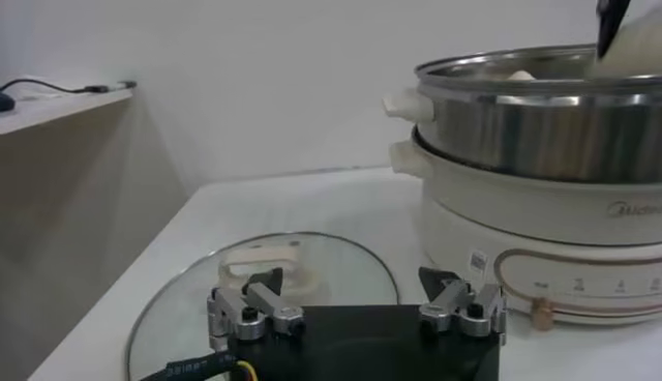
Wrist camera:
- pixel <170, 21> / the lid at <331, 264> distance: 519 mm.
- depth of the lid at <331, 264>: 425 mm.
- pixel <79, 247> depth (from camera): 801 mm.
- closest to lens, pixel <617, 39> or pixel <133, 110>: Pixel <617, 39>.
